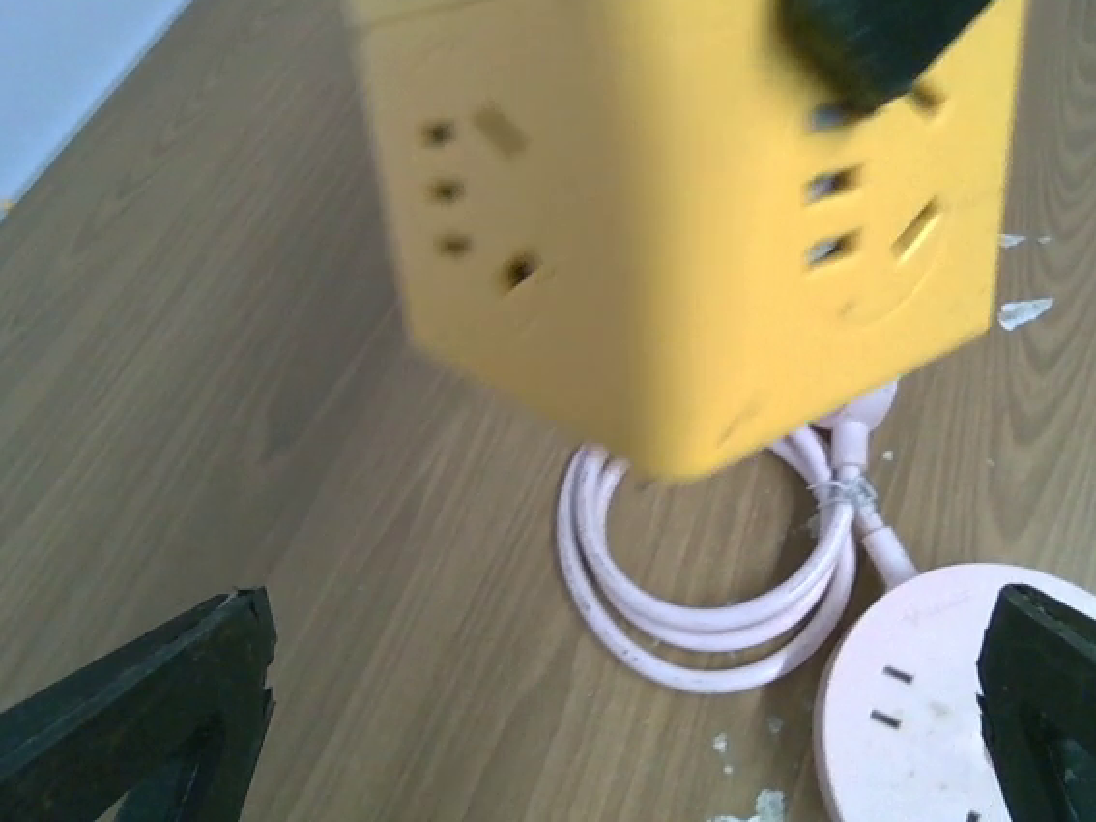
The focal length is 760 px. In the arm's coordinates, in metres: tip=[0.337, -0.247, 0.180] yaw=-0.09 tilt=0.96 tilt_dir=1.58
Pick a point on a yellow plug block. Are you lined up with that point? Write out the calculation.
Yellow plug block: pixel (625, 246)
Spot straight below the gripper: (700, 727)
Error right in the image ~ 0.009 m (as if seen from straight overhead; perspective puts the point's pixel left of the landing spot)
Error up in the image ~ 0.023 m
Image right, in the arm's axes = (cos(yaw), sin(yaw)) = (cos(-0.09), sin(-0.09)) = (0.996, -0.090)
Image up, in the arm's axes = (-sin(yaw), cos(yaw)) = (0.090, 0.996)
Move = error right * image right + error up * image up = 0.009 * (0.996, -0.090) + 0.023 * (0.090, 0.996) = (0.011, 0.022) m
New position = tip + move = (0.337, -0.247) + (0.011, 0.022) = (0.348, -0.225) m
Distance to move = sqrt(0.011**2 + 0.022**2) = 0.025 m
Lined up (within 0.02 m)? 0.025 >= 0.02, so no
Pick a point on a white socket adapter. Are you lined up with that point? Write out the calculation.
White socket adapter: pixel (899, 743)
Spot straight below the gripper: (700, 727)
Error right in the image ~ 0.056 m
Error up in the image ~ -0.007 m
Image right, in the arm's axes = (cos(yaw), sin(yaw)) = (cos(-0.09), sin(-0.09)) = (0.996, -0.090)
Image up, in the arm's axes = (-sin(yaw), cos(yaw)) = (0.090, 0.996)
Move = error right * image right + error up * image up = 0.056 * (0.996, -0.090) + (-0.007) * (0.090, 0.996) = (0.055, -0.012) m
New position = tip + move = (0.337, -0.247) + (0.055, -0.012) = (0.392, -0.259) m
Distance to move = sqrt(0.055**2 + (-0.012)**2) = 0.056 m
Lined up (within 0.02 m)? 0.056 >= 0.02, so no
